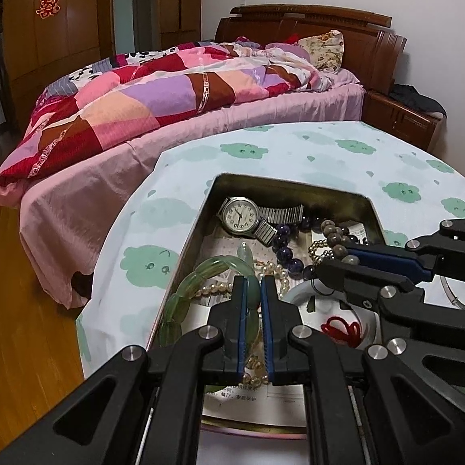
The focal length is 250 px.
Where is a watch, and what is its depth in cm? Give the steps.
Location: (240, 216)
Endpoints: (220, 206), (275, 234)
Apparent size = sqrt((275 - 220)**2 + (234 - 206)**2) = 62 px
Physical size ~ 5.7 cm
Distance = focal length * physical size / apparent size = 250 * 5.7 / 62 = 23.0 cm
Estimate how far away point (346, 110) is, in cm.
135.2
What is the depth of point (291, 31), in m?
1.655
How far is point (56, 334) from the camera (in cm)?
64.1
